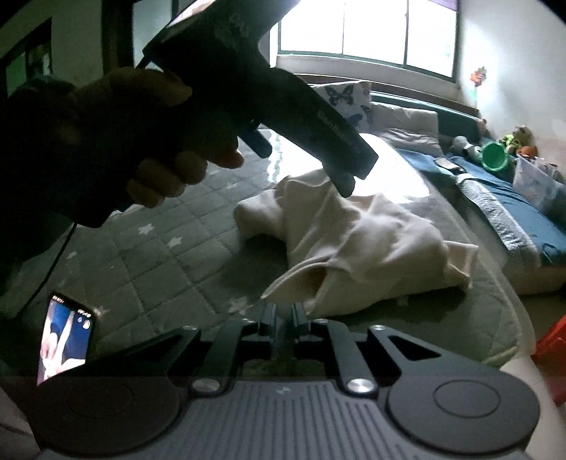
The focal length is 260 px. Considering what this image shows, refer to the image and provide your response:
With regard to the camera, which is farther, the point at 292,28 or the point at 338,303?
the point at 292,28

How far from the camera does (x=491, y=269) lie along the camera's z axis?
0.26m

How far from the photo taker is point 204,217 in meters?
0.33

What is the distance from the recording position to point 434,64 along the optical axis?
2083mm

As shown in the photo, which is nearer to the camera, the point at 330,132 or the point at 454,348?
the point at 330,132

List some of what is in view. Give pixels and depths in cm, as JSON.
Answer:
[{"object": "phone", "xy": [67, 339], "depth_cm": 15.3}, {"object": "garment", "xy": [371, 240], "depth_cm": 21.3}]

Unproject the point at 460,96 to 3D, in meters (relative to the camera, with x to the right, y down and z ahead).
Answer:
(1.989, -1.686, 2.100)

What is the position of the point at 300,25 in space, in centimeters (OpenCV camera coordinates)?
(17.6, -229.5, 202.0)

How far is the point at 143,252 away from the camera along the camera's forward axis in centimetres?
27.5

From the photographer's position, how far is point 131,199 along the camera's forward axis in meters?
0.13

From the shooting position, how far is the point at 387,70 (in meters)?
2.13

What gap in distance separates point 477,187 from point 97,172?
5.637 ft

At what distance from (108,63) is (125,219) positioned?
8.685 ft

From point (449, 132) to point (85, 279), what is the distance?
2471mm

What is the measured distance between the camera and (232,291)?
23.5 cm

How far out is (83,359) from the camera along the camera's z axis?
15.1 cm

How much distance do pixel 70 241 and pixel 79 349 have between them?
8.51 inches

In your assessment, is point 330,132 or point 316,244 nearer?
point 330,132
